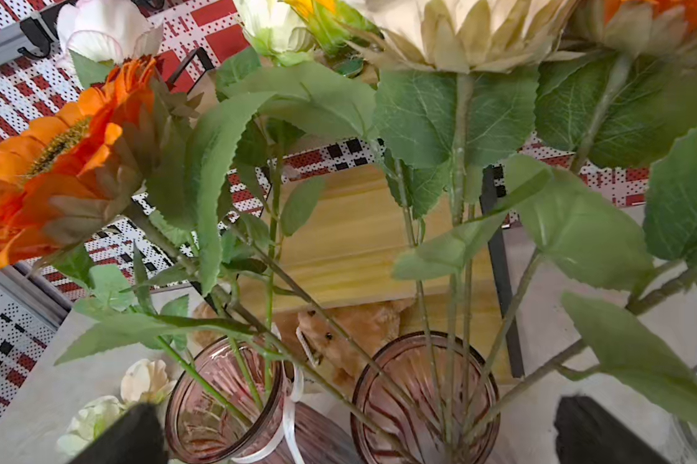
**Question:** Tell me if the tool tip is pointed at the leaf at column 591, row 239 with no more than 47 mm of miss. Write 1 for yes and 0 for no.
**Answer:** 0

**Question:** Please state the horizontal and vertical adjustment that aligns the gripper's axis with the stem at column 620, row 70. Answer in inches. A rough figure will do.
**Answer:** 4 in to the right and 2 in up

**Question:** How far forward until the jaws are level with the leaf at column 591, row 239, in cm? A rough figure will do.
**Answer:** ~8 cm

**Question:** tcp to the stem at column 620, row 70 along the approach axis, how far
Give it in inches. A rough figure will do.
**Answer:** ~5 in

